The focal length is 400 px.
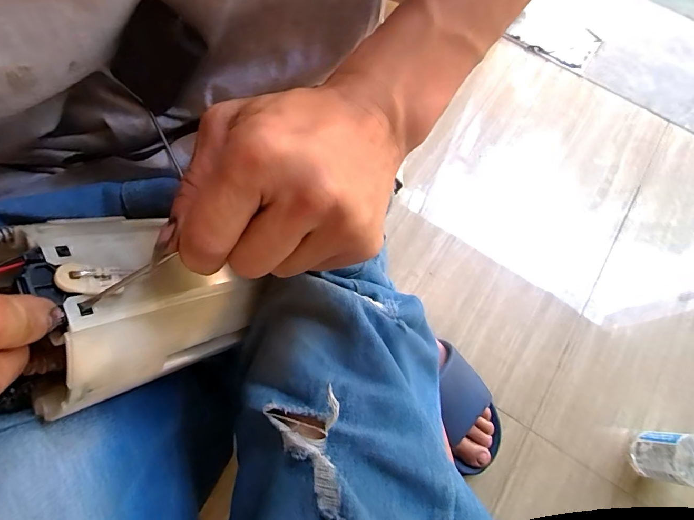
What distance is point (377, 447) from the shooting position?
20.3 cm

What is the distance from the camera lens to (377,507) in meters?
0.20

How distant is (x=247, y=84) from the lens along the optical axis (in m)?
0.25

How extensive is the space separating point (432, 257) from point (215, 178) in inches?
21.69

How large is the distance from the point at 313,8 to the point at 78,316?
0.664 feet

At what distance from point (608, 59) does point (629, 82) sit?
0.07m

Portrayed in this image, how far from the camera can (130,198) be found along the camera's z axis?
24.9cm

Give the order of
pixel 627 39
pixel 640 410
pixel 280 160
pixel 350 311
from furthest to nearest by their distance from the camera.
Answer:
pixel 627 39 > pixel 640 410 > pixel 350 311 > pixel 280 160

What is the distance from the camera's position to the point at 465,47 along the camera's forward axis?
8.18 inches

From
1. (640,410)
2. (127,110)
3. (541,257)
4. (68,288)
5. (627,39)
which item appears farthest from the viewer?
(627,39)

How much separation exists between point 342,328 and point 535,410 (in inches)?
18.59

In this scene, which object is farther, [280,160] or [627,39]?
[627,39]

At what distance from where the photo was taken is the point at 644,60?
0.81 meters

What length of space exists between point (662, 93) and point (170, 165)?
944mm

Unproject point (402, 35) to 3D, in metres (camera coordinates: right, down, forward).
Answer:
(0.028, -0.112, 0.198)

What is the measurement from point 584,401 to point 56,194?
2.218 feet

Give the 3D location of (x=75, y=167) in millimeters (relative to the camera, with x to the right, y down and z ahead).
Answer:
(-179, -61, 267)

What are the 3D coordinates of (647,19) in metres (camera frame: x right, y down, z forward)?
(0.659, -0.529, 0.858)

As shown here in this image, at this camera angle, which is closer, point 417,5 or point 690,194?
point 417,5

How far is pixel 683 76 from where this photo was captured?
0.80 m

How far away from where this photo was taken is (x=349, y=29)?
0.23 m

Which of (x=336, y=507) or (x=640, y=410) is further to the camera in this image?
(x=640, y=410)

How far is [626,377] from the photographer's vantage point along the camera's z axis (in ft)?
1.92
